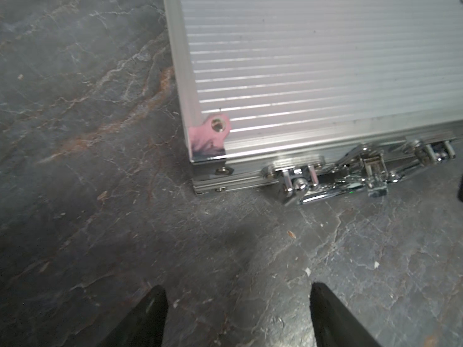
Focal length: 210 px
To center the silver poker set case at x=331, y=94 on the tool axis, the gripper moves 2 inches right and 3 inches up.
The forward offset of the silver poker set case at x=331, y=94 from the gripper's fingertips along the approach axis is 2 inches.
